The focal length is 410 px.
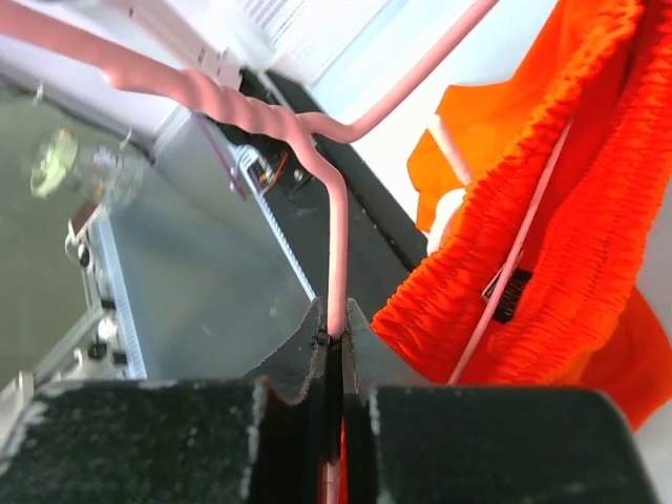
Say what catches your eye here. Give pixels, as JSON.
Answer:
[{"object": "shorts", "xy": [546, 231]}, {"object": "pink hanger", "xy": [338, 247]}]

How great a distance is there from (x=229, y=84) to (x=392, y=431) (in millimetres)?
551

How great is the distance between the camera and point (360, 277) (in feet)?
1.697

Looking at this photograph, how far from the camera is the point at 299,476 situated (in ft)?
0.185

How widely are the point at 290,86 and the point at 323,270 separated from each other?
0.322 m

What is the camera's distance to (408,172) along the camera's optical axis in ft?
1.694

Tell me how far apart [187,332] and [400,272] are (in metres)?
0.386

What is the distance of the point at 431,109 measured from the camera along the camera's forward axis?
0.527m

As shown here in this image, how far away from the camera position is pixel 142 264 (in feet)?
2.597

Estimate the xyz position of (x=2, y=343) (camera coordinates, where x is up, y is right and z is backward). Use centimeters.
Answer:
(-26.7, -100.4, -120.6)

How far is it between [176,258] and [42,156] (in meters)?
0.360

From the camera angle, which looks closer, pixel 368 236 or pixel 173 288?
pixel 368 236

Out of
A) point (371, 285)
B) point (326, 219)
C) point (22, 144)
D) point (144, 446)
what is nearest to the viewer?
point (144, 446)

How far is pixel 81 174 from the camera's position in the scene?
78.9cm

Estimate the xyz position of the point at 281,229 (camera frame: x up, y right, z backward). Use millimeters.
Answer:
(37, -87, -610)

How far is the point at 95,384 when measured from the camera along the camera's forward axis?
35mm

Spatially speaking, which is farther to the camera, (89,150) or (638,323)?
(89,150)

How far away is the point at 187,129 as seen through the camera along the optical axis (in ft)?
2.682
